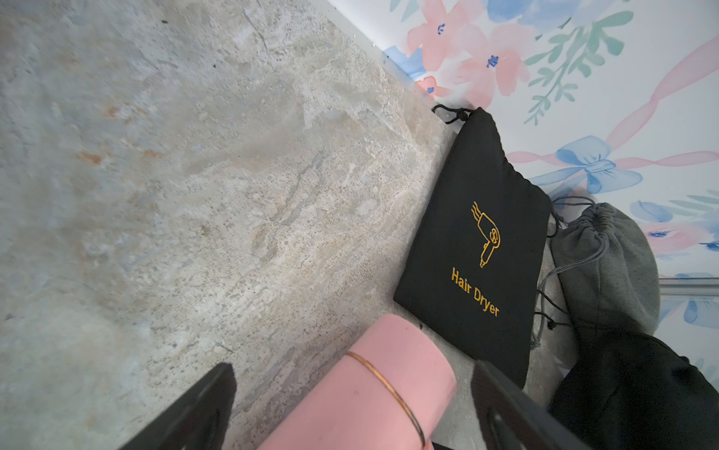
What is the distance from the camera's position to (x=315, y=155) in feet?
0.673

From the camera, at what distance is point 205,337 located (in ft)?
0.488

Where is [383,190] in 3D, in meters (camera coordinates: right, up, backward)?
(0.028, 0.034, -0.237)

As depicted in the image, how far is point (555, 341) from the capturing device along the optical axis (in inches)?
14.49

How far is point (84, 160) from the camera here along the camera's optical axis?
0.437ft

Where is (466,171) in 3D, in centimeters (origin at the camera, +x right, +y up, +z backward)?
(12.8, 6.2, -28.7)

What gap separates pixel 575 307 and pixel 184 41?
0.552 m

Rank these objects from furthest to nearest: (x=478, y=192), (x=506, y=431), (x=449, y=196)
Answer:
(x=478, y=192) → (x=449, y=196) → (x=506, y=431)

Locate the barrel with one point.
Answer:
[380, 390]

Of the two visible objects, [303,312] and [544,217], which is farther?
[544,217]

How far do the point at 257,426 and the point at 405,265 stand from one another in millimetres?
159

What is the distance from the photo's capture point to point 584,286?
364mm

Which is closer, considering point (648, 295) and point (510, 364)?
point (510, 364)

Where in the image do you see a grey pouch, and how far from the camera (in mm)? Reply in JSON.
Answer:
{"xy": [607, 265], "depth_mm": 329}

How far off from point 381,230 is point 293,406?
141 millimetres

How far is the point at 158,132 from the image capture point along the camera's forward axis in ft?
0.499

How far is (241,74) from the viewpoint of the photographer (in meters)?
0.184

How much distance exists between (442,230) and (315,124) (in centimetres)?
15.6

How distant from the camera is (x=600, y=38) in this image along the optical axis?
0.770ft
